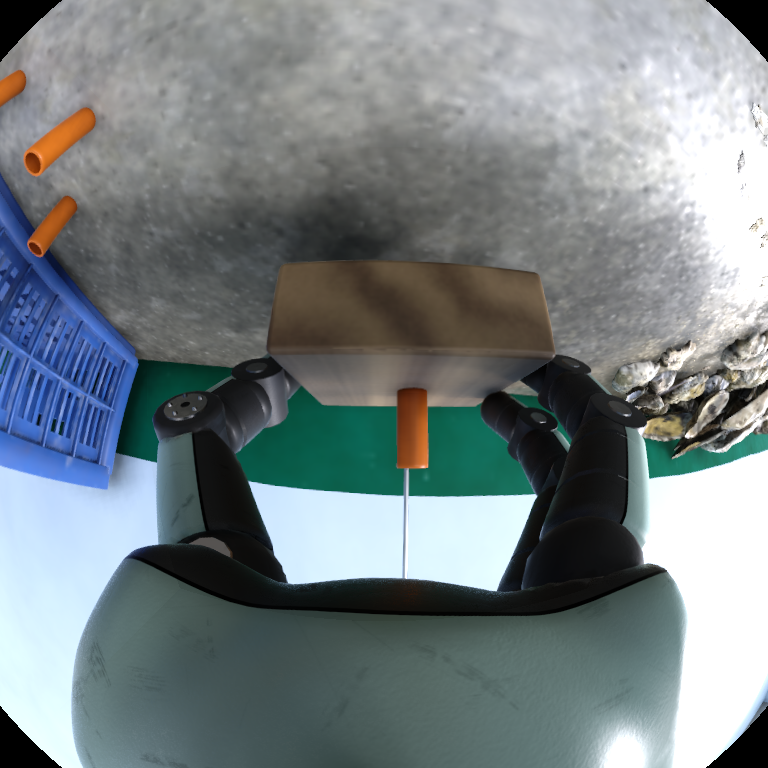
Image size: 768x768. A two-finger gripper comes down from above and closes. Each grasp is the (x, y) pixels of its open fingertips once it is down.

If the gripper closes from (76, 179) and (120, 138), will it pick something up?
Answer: No

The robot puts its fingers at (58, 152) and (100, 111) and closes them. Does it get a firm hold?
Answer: Yes

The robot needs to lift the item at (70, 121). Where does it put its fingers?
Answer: [[61, 100], [88, 155]]

